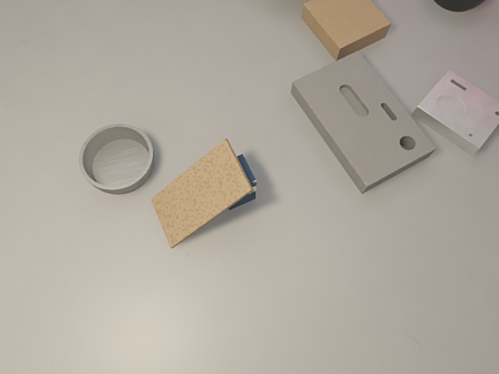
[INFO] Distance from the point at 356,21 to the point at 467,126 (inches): 9.2 inches
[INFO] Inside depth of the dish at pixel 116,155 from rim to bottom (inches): 1.1 inches
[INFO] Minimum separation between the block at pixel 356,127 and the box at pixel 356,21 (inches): 0.6 inches
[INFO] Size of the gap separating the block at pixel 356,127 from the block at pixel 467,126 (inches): 0.9 inches
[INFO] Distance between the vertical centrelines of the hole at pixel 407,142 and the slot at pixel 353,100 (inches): 3.8 inches
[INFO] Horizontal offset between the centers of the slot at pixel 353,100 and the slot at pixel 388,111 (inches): 2.0 inches
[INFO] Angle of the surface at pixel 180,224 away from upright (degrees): 54 degrees
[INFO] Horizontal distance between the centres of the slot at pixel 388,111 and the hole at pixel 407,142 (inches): 2.1 inches
